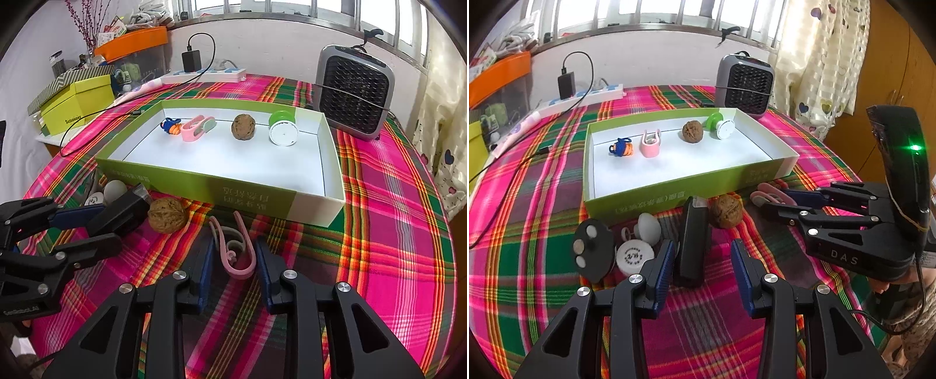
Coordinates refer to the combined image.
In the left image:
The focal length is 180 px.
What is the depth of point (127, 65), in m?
0.405
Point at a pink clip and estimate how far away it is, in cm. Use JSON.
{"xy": [233, 251], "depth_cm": 11.6}
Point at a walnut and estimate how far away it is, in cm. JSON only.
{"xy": [166, 215], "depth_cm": 12.3}
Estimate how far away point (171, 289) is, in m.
0.066
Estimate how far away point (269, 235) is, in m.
0.131
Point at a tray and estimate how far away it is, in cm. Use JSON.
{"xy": [263, 201], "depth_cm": 12.8}
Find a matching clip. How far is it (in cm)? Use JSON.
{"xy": [197, 129], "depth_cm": 20.7}
